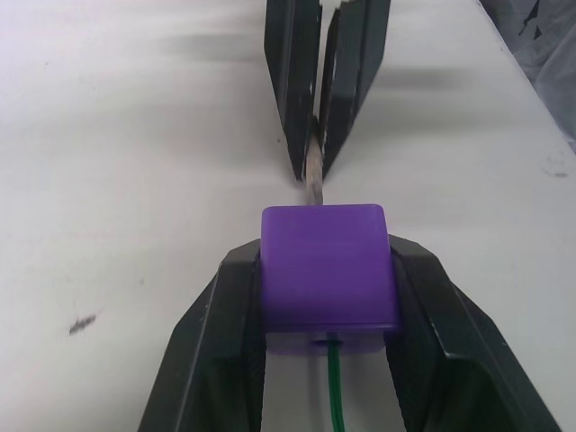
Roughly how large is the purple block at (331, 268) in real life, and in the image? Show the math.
Real size ~ 2.8 cm
Opposite edges: (262, 271), (392, 267)
Apparent size = sqrt((392 - 262)**2 + (271 - 267)**2) = 130 px
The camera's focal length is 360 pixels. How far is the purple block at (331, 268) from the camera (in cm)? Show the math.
Distance = focal length * real size / apparent size = 360 * 2.8 / 130 = 7.8 cm
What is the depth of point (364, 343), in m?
0.08
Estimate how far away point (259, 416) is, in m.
0.07
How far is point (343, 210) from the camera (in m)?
0.09
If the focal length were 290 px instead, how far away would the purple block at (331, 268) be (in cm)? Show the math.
Distance = focal length * real size / apparent size = 290 * 2.8 / 130 = 6.2 cm
